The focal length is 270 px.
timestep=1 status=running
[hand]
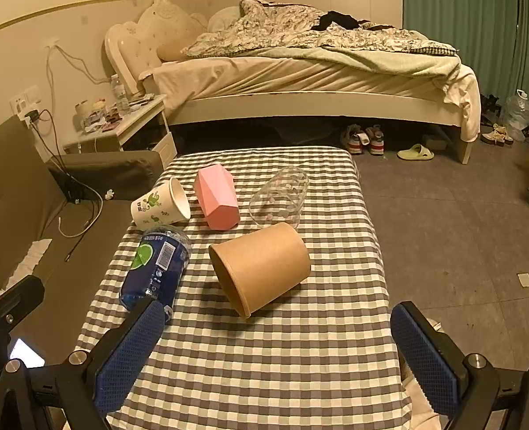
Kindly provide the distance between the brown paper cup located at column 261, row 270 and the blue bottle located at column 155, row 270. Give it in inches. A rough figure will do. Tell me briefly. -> Just about 5 inches.
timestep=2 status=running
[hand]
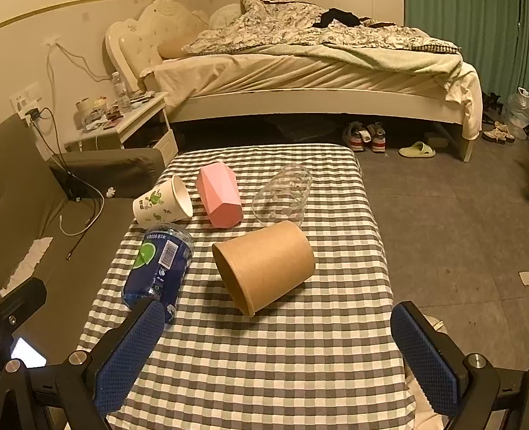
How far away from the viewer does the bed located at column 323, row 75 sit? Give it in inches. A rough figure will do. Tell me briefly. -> 49 inches from the camera.
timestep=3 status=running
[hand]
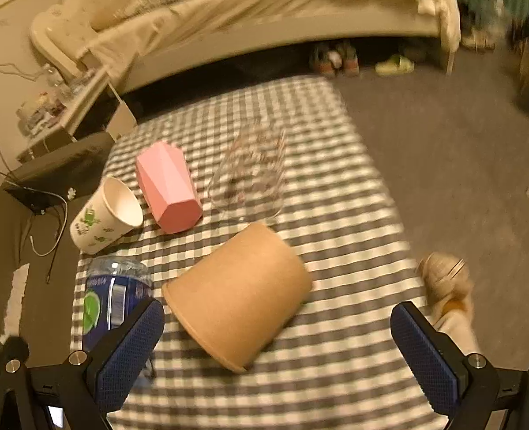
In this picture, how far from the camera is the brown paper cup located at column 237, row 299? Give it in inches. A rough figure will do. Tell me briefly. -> Looks like 7 inches.
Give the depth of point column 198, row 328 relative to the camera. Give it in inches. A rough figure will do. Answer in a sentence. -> It's about 6 inches away.
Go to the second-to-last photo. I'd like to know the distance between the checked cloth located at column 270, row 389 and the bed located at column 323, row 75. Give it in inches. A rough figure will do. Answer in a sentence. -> They're about 54 inches apart.
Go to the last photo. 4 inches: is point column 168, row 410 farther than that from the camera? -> Yes.
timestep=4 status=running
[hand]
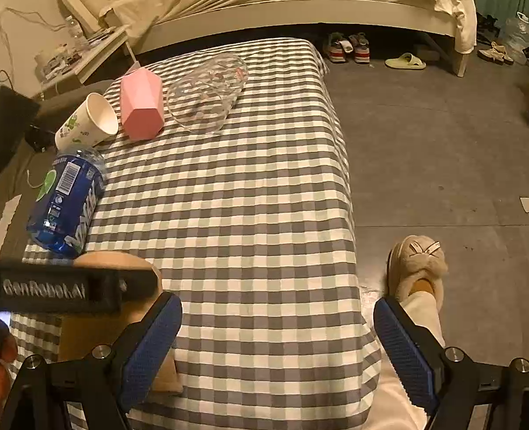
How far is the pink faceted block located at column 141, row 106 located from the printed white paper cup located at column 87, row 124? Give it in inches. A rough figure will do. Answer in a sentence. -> It comes to 3 inches.
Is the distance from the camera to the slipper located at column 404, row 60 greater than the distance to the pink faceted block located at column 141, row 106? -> Yes.
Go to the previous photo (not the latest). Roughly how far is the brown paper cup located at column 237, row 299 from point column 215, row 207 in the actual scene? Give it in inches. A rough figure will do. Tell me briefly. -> approx 6 inches
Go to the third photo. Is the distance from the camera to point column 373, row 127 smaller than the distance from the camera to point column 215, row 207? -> No.
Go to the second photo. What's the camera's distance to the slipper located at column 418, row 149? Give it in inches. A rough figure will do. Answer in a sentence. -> The slipper located at column 418, row 149 sits about 56 inches away.
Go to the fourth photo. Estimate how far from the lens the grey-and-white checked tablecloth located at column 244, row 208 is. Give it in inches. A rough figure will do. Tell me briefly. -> Roughly 9 inches.
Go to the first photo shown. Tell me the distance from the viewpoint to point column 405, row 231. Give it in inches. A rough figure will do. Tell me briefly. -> Roughly 41 inches.
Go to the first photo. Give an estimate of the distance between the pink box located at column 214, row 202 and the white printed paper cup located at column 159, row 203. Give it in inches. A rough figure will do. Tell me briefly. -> Straight line: 3 inches.
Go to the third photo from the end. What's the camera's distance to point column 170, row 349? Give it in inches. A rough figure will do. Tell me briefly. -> Looks like 11 inches.
